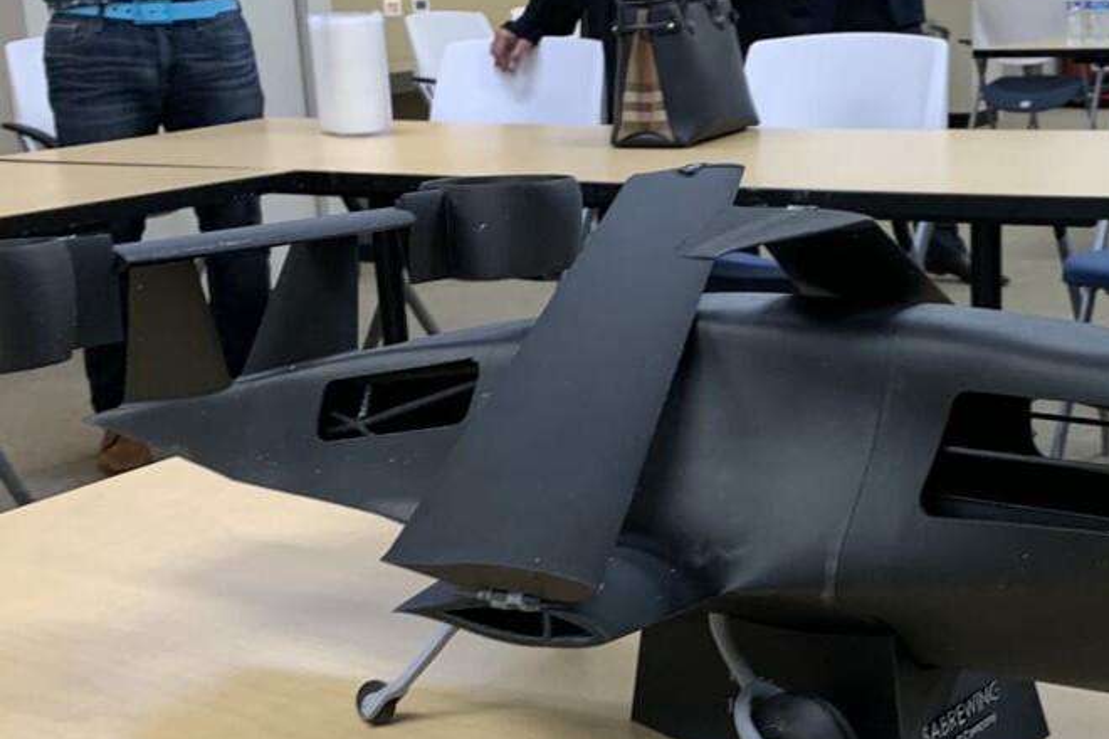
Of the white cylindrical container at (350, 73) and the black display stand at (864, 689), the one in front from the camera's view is the black display stand.
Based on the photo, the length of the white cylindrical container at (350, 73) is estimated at 0.2 m.
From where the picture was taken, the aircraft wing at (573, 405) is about 2.1 m away.
